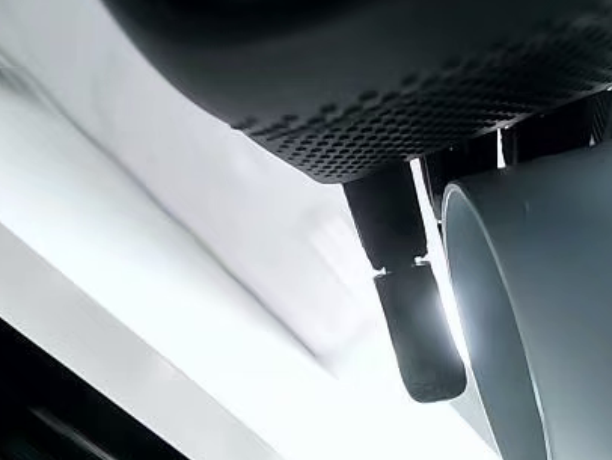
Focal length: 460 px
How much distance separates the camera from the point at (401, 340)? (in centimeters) Approximately 13 centimeters
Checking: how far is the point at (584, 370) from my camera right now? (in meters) Approximately 0.07 meters
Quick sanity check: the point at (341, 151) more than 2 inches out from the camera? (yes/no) Yes
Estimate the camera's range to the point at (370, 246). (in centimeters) Approximately 14 centimeters
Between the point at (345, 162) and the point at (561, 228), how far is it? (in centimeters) Approximately 4 centimeters
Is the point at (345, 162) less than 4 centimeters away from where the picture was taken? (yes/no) No
